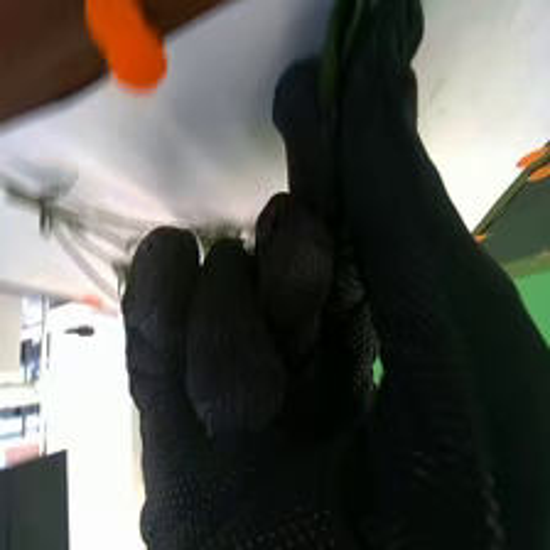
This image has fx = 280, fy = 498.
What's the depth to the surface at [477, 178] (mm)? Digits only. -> 174
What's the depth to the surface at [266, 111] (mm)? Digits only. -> 106
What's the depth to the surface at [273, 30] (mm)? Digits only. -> 83
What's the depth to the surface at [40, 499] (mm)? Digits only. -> 618
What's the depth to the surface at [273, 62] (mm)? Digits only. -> 87
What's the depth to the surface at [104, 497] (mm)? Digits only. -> 2618
